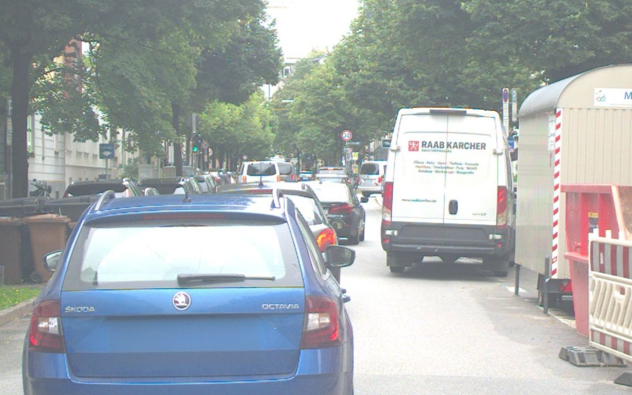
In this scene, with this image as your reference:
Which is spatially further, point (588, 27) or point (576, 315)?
point (588, 27)

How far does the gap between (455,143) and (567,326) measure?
929 centimetres

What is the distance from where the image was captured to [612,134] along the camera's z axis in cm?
2113

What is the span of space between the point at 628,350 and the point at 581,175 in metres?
6.17

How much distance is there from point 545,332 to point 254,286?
10504mm

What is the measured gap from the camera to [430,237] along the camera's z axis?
94.1 feet

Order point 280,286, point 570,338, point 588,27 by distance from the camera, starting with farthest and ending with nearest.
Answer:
point 588,27, point 570,338, point 280,286

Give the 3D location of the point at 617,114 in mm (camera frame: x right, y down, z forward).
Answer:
(3441, -943, 21150)

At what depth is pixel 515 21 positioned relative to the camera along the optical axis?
33278mm

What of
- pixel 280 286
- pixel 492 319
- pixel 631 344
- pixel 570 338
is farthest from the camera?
pixel 492 319

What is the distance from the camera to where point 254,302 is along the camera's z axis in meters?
8.77

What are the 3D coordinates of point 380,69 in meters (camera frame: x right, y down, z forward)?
(2.42, -4.82, 69.97)

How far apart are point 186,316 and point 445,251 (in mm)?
22006

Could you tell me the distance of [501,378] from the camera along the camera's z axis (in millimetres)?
14276

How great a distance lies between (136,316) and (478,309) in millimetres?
13650

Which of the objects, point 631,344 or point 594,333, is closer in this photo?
point 631,344

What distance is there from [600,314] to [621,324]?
3.04 metres

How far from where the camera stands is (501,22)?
118 feet

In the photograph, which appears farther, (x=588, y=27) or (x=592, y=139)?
(x=588, y=27)

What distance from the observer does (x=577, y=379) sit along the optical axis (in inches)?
572

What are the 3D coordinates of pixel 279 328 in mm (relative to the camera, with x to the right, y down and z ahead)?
(-174, 622, 8820)

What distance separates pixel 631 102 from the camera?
69.3 feet

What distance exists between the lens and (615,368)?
50.1ft
